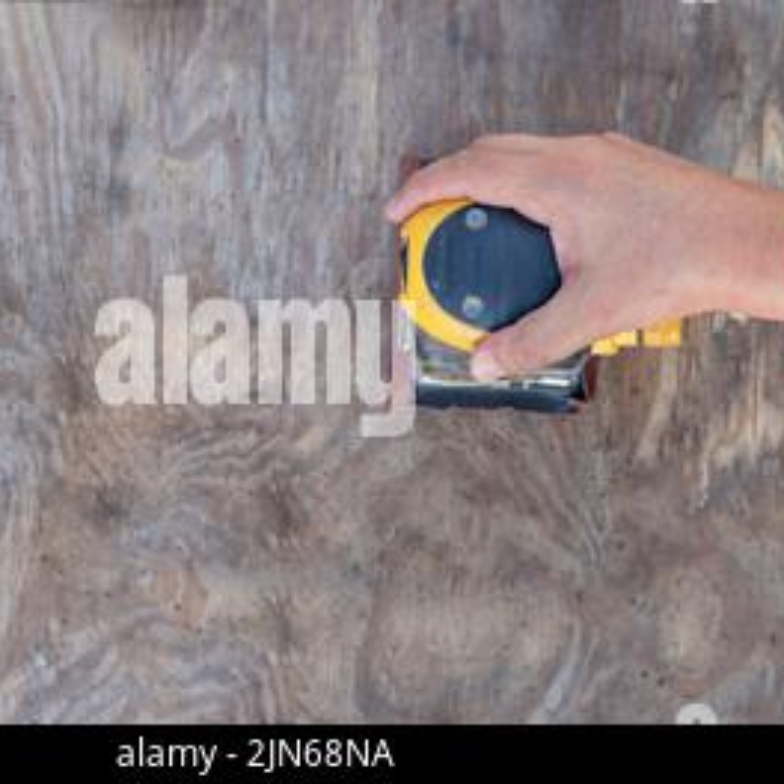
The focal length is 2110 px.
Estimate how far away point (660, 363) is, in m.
1.181
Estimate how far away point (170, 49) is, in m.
1.159
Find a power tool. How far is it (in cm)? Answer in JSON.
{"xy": [488, 298], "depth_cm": 105.5}
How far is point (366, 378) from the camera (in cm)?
117.7
